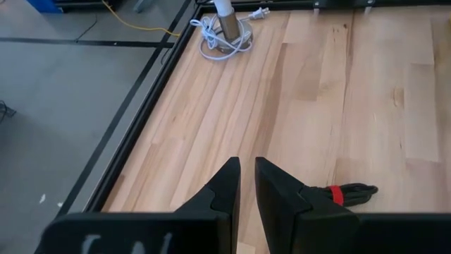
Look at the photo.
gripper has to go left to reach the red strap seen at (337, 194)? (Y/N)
N

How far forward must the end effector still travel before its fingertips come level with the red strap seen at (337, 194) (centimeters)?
16.3 cm

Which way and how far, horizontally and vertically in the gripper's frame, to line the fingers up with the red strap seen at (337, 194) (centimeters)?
13.8 cm to the right / 13.2 cm down

